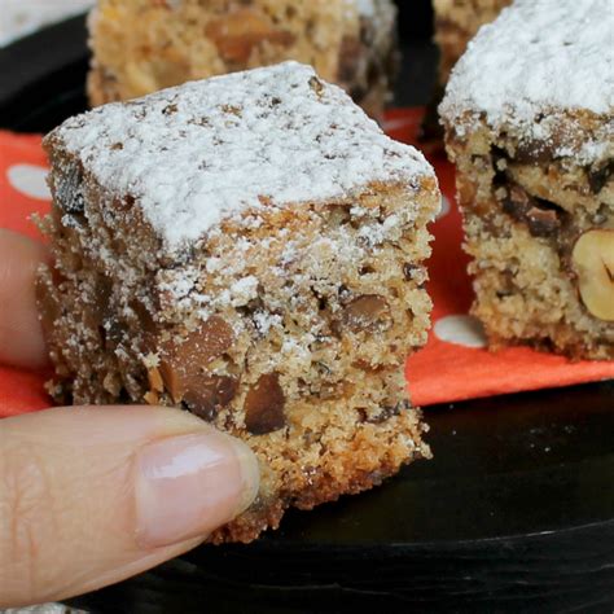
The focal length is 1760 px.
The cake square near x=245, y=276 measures 4.8 centimetres across.
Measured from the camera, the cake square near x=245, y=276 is 18.5 centimetres away.
